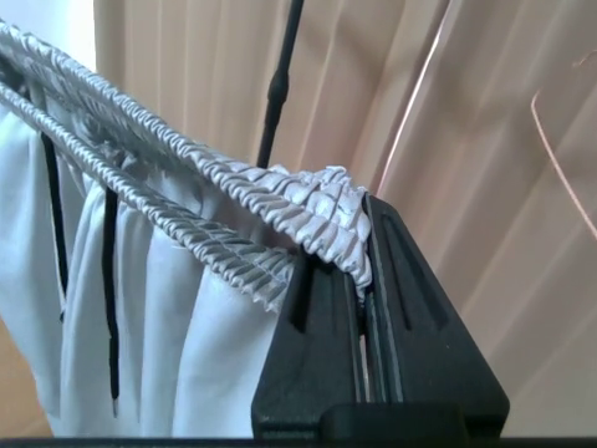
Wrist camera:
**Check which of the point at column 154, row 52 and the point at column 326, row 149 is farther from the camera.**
the point at column 154, row 52

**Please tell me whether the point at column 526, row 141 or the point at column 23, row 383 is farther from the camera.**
the point at column 23, row 383

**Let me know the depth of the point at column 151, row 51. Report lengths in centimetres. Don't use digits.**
one hundred sixteen centimetres

